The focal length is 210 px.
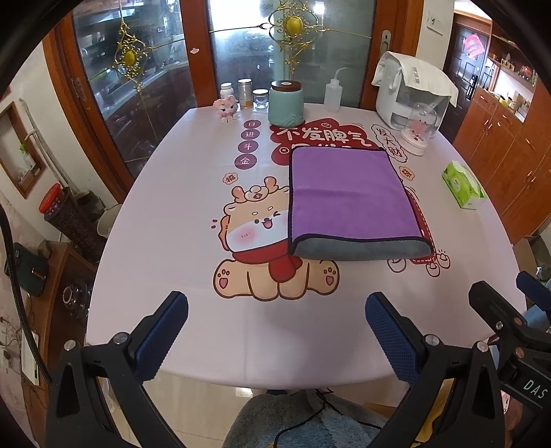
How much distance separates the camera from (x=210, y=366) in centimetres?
26.3

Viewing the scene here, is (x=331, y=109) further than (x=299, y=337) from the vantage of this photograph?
Yes

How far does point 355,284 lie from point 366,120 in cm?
63.4

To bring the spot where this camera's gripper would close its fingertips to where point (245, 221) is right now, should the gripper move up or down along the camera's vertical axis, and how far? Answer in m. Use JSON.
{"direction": "up", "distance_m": 0.059}

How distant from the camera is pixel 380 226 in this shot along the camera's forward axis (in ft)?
1.275

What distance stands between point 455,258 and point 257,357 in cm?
45.8

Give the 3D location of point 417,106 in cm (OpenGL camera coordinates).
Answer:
(44.0, 39.0, -45.0)

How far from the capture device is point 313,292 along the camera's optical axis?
0.326 meters

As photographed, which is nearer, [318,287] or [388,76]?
[318,287]

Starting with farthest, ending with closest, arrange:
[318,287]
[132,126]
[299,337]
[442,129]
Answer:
[442,129], [132,126], [318,287], [299,337]

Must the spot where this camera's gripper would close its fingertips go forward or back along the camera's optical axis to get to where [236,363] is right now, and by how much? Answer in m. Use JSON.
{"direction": "forward", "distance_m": 0.137}

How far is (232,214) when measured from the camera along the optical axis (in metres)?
0.412

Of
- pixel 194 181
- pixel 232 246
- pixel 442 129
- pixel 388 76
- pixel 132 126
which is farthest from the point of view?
pixel 442 129

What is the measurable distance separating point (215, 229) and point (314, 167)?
271mm

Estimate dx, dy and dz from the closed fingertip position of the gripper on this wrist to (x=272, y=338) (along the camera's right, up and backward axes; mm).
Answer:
(-2, -121, -157)

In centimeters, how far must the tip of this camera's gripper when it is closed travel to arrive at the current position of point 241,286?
21.5

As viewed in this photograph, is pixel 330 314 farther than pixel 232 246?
No

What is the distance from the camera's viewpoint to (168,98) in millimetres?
733

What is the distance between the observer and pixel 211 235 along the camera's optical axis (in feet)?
1.272

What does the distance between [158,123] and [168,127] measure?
63 mm

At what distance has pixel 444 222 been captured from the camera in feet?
1.308

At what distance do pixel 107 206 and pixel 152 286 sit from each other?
1.380 metres

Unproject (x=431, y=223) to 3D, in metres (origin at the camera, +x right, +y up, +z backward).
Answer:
(0.370, 0.024, -0.397)

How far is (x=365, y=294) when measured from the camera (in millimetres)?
321

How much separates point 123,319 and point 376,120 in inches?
38.27

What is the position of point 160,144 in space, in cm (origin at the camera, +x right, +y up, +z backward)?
(-37.3, 29.3, -58.3)

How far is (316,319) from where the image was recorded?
0.992 ft
